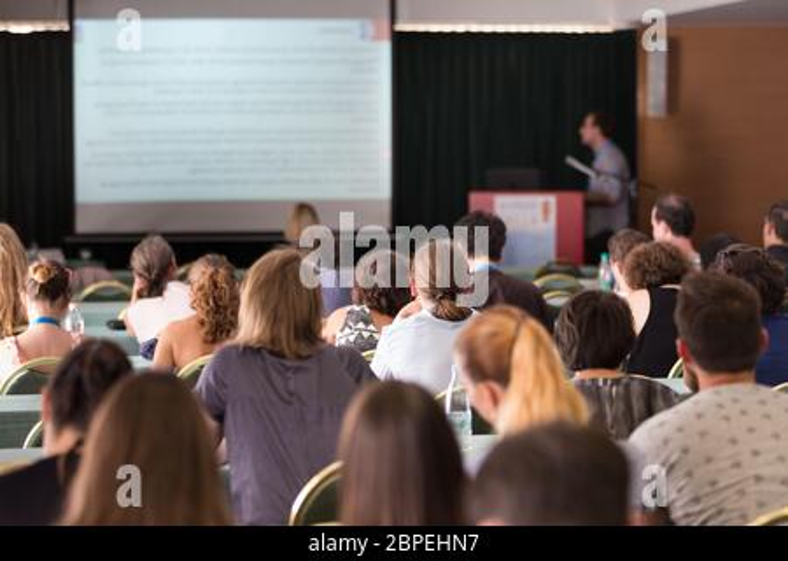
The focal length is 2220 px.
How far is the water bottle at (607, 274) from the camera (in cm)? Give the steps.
Endpoints: (606, 252), (606, 290)
True size ≈ 22.6 cm
Apparent size = 290 - 252 = 38 px
Depth = focal length · true size / apparent size = 2220 · 22.6 / 38 = 1320.3 cm
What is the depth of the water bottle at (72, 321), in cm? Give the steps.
Endpoints: (68, 305), (83, 335)
True size ≈ 14.2 cm
Apparent size = √((83 - 68)² + (335 - 305)²) = 34 px
Depth = focal length · true size / apparent size = 2220 · 14.2 / 34 = 927.2 cm
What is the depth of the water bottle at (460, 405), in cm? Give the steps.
Endpoints: (452, 366), (471, 435)
True size ≈ 20.6 cm
Apparent size = √((471 - 452)² + (435 - 366)²) = 72 px
Depth = focal length · true size / apparent size = 2220 · 20.6 / 72 = 635.2 cm
